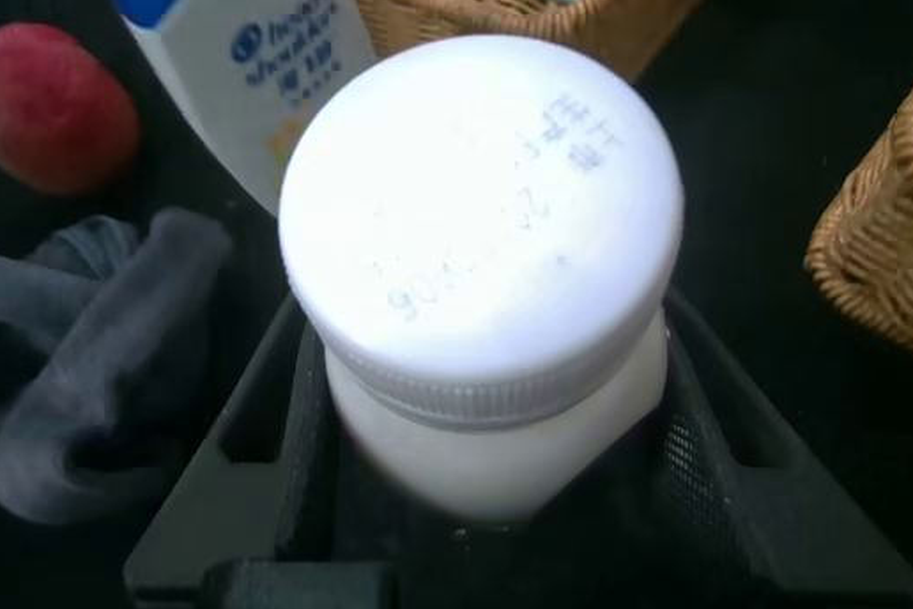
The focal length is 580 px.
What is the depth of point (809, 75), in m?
0.234
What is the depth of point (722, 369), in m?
0.099
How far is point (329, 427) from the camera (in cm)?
10.0
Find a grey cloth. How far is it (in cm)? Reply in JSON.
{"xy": [45, 347], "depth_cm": 20.3}
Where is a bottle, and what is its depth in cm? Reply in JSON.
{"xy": [482, 208], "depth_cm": 6.9}
